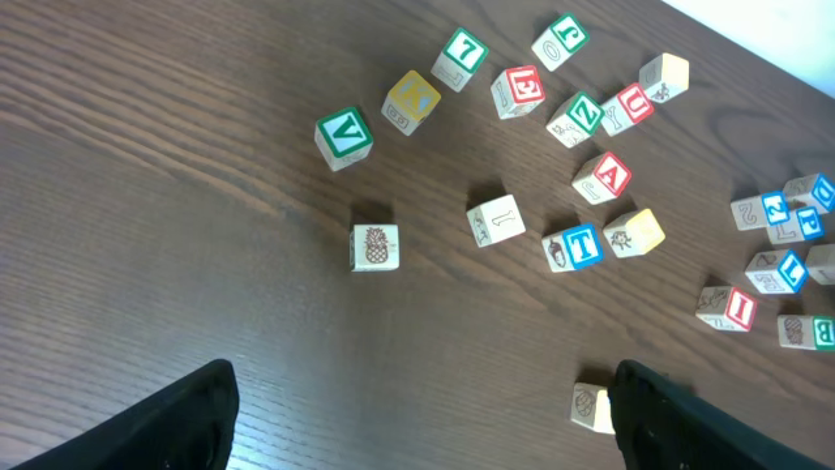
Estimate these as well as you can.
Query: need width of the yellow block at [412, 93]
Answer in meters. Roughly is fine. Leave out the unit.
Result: 0.03
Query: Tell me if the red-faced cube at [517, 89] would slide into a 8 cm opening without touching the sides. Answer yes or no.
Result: yes
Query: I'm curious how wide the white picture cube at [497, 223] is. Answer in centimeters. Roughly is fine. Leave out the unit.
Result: 4
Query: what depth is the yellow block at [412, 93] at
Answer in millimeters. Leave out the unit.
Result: 311
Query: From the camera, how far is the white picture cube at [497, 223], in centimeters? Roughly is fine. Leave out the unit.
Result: 31
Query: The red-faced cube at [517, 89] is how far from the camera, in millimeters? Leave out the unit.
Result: 337
